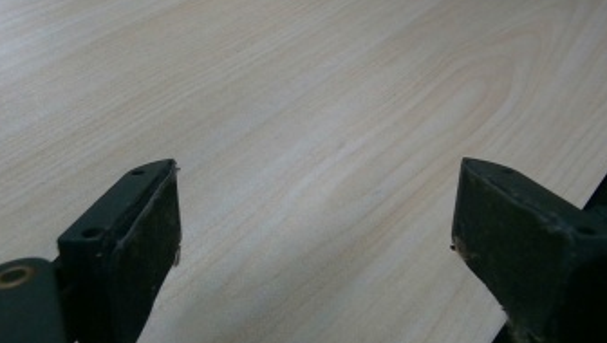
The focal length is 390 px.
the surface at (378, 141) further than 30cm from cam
No.

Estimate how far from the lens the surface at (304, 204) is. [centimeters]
The depth is 14.3cm.

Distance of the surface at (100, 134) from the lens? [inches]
It's about 5.7in away.

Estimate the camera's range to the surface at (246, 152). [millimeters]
Approximately 150mm.

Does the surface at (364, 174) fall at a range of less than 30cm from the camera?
Yes.

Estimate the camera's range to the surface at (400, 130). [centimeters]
16.6cm or so.

